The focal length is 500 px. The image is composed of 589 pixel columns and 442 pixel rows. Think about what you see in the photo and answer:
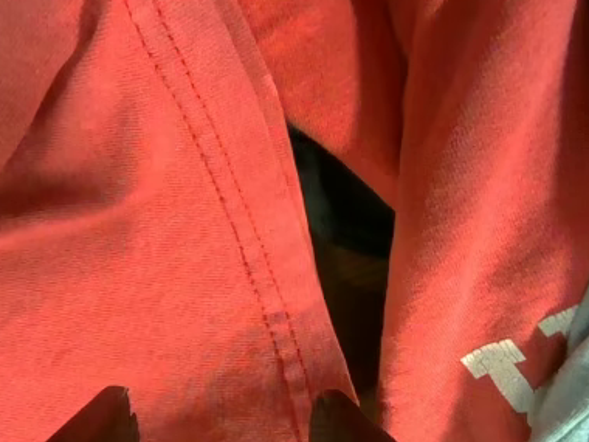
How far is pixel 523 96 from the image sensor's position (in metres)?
0.11

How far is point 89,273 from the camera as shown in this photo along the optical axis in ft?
0.43

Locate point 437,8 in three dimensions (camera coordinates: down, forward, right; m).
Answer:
(-0.045, 0.114, 0.030)

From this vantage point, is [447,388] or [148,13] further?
[447,388]

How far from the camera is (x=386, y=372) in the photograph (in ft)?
0.47

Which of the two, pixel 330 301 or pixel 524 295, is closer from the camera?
pixel 524 295

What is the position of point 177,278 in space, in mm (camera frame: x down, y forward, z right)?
(16, 138, -33)

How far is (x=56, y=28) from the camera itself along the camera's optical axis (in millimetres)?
114

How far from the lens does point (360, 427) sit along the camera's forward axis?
0.08 m

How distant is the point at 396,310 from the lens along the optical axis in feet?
0.45

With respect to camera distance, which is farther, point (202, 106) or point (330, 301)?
point (330, 301)

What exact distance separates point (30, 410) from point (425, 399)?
0.379ft

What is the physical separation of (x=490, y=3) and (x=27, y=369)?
148 millimetres

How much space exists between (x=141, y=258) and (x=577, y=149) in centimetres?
10.8

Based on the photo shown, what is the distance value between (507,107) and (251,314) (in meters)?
0.08

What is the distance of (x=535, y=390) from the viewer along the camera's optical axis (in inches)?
5.53

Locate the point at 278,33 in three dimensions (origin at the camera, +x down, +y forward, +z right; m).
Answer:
(-0.045, 0.123, -0.004)

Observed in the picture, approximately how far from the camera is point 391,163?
0.14m

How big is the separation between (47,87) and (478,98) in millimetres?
100

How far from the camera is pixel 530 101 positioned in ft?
0.38

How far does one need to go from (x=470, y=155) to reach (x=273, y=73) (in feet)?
0.16
